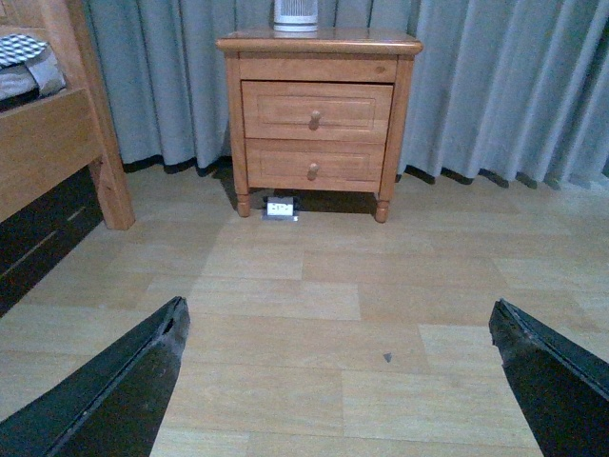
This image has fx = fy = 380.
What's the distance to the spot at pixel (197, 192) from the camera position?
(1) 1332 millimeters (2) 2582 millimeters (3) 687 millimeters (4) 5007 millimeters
1
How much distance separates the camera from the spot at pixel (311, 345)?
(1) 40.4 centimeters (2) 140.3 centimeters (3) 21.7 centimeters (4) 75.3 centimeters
4
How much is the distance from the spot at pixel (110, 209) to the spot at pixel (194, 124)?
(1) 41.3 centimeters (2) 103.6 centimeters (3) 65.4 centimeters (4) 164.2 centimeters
1
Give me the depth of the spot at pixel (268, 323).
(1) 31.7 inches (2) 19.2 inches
1
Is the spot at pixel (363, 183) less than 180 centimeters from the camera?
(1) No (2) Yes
2
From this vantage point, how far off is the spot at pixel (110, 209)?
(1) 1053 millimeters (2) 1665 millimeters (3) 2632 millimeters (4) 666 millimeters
1
